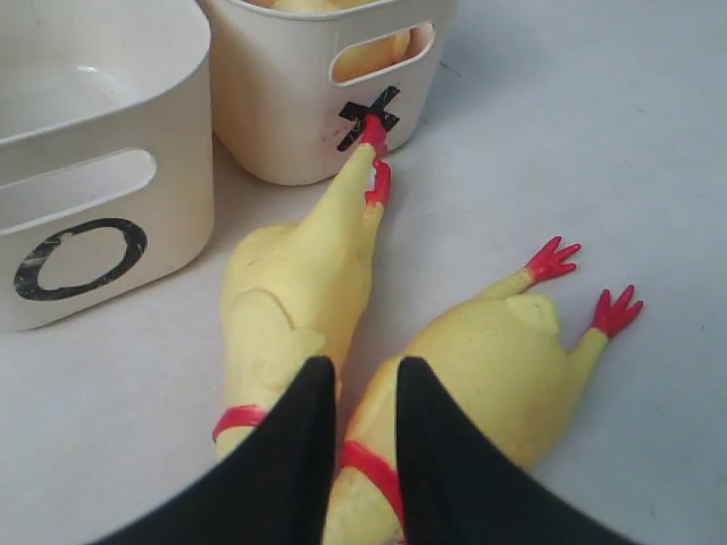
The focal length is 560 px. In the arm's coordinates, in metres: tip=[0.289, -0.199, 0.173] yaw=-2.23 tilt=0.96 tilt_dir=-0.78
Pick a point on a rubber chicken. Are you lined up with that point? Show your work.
Rubber chicken: pixel (297, 288)
Where the gripper would land if it went straight down: (298, 528)
Error right in the image ≈ -0.013 m
Error up in the image ≈ 0.087 m
Image right, in the arm's axes = (cos(yaw), sin(yaw)) = (cos(-2.23), sin(-2.23)) = (-0.612, -0.790)
Image up, in the arm's axes = (-sin(yaw), cos(yaw)) = (0.790, -0.612)
Move = error right × image right + error up × image up = -0.013 × (-0.612, -0.790) + 0.087 × (0.790, -0.612) = (0.077, -0.043) m
Target = tip + move = (0.289, -0.199) + (0.077, -0.043) = (0.366, -0.242) m
Distance to move = √(0.077² + (-0.043)²) = 0.088 m
Lined up (within 0.02 m)? 0.088 ≥ 0.02, so no
